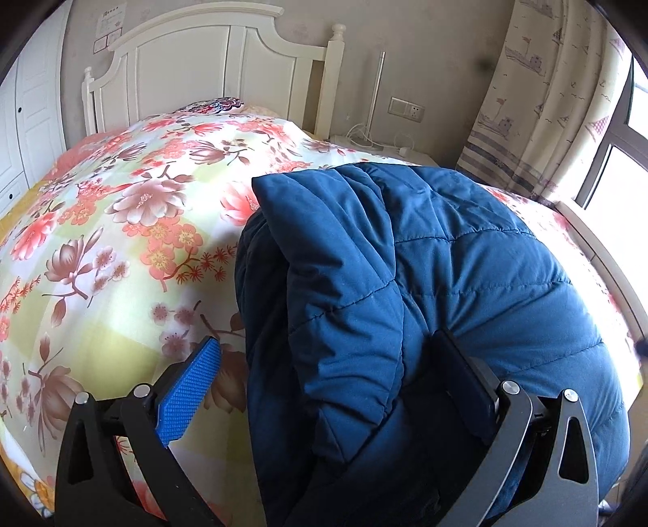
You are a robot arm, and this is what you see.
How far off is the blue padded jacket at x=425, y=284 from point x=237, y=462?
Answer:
13.7 centimeters
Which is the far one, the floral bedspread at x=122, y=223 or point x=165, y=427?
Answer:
the floral bedspread at x=122, y=223
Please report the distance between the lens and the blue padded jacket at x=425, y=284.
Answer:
10.9 centimeters
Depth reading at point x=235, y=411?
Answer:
12.3 centimeters
